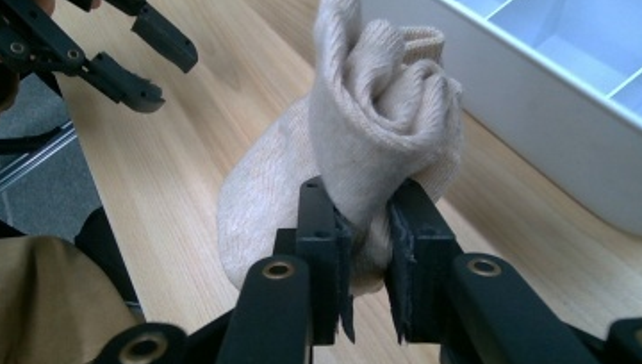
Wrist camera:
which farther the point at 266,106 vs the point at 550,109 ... The point at 266,106
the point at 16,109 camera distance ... 135.2 cm
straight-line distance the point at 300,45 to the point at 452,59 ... 12.8 cm
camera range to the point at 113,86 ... 21.0 cm
